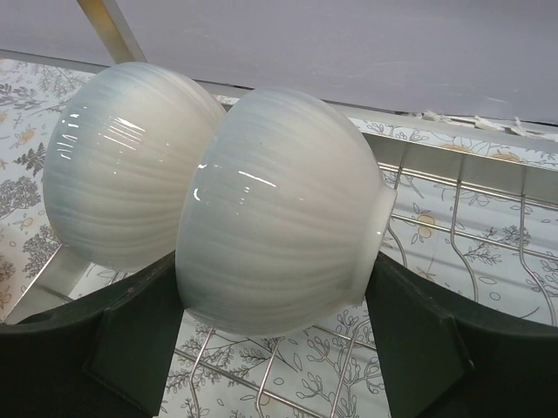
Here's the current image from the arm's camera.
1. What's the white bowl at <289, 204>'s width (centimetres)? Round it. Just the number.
7
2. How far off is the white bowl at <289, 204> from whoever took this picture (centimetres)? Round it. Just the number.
12
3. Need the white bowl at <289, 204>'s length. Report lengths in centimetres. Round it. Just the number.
10
